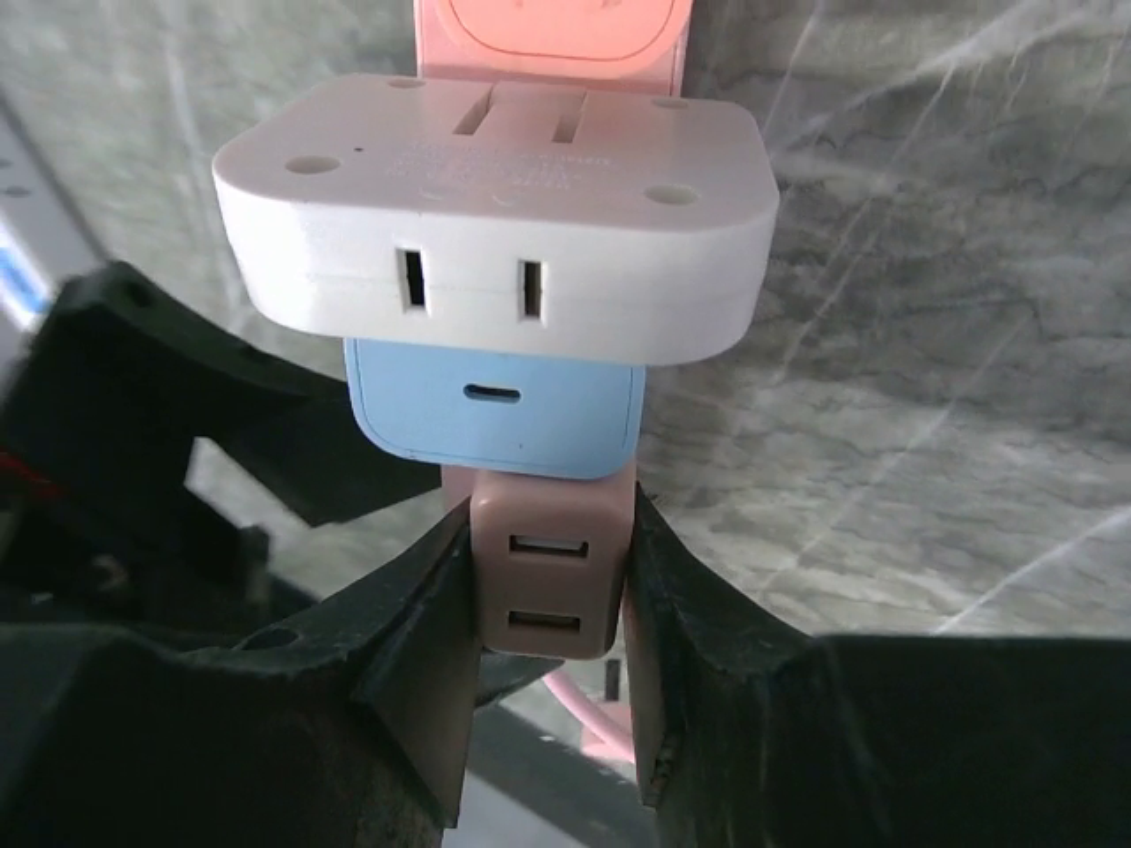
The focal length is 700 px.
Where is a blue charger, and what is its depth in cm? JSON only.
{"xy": [543, 416], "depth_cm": 10.5}
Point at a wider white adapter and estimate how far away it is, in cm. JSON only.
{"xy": [539, 219], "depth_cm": 7.5}
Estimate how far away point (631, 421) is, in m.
0.10
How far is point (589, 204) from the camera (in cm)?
7.9
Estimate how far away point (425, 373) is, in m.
0.10
